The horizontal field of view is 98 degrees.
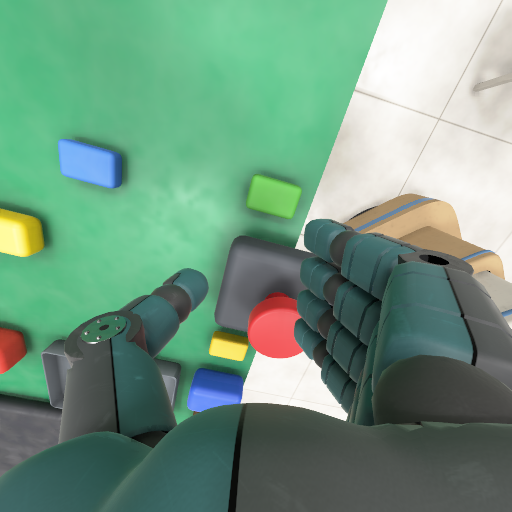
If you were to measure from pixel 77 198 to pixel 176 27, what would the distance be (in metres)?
0.220

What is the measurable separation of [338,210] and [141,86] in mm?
944

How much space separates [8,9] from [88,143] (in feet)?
0.390

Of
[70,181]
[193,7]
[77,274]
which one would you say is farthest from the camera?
[77,274]

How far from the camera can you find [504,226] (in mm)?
1043

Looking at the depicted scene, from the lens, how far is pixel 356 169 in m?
0.952

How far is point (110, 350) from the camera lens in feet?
0.303

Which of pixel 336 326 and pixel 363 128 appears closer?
pixel 336 326

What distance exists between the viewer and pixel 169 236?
11.72 inches

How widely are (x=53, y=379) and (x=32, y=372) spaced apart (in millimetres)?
63

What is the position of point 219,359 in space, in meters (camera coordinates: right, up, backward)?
(-0.065, -0.185, -0.393)

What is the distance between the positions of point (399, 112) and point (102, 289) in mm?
1135

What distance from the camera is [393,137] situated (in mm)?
899

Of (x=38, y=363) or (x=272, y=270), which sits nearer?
(x=272, y=270)

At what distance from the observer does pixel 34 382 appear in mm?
429

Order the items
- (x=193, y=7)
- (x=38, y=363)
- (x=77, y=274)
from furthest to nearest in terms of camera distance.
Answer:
(x=38, y=363) > (x=77, y=274) > (x=193, y=7)

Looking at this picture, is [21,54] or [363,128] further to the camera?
[363,128]

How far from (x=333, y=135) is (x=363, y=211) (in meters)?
0.866

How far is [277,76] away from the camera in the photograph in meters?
0.224

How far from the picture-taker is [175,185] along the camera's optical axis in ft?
0.886

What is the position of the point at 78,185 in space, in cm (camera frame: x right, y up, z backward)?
(-21.9, 8.7, -27.2)

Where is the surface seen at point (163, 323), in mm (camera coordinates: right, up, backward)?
(-51, -38, -123)

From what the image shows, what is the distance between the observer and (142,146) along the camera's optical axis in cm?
25.3
